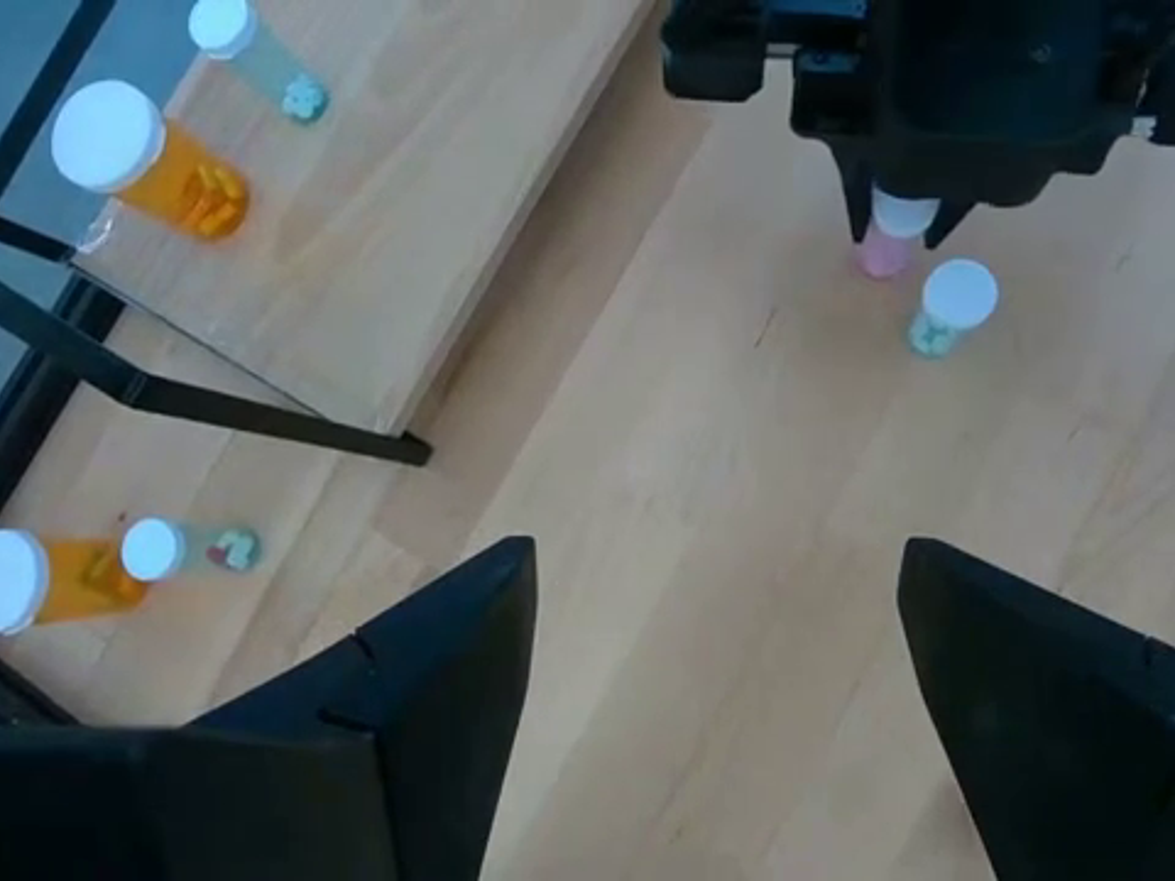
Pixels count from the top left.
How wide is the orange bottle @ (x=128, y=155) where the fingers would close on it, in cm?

About 3.8 cm.

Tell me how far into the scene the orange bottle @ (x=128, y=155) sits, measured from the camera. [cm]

About 31.2 cm.

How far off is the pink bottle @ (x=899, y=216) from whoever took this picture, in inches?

About 11.9 in.

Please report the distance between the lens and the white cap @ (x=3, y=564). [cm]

About 34.5 cm.

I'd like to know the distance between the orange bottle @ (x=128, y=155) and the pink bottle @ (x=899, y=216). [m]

About 0.305 m.

